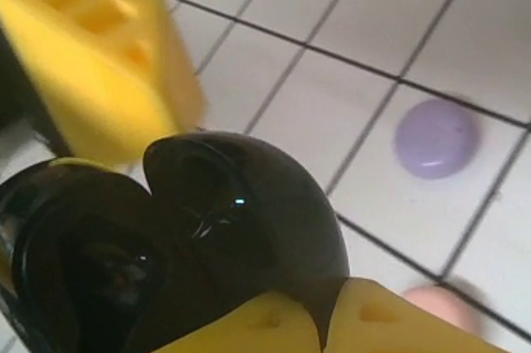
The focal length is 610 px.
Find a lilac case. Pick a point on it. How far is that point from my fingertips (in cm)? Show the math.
Where the fingertips would meet: at (324, 321), depth: about 9.3 cm
Lilac case: at (435, 137), depth: about 35.6 cm
Forward = object depth - fingertip depth = 35.6 - 9.3 = 26.3 cm
Right of the fingertips: about 7.1 cm
Down from the fingertips: about -1.1 cm
Straight-line distance = sqrt(forward^2 + right^2 + down^2) = sqrt(26.3^2 + 7.1^2 + (-1.1)^2) = 27.3 cm
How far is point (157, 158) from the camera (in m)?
0.09
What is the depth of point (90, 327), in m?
0.08
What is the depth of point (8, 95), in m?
0.16
